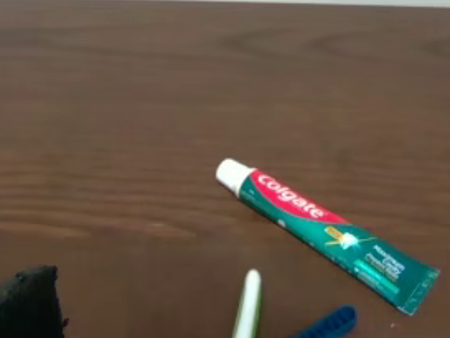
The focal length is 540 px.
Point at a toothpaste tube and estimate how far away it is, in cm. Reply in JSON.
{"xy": [370, 258], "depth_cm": 29.1}
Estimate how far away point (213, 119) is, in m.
0.414
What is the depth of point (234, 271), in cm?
29.5
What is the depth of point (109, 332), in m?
0.260
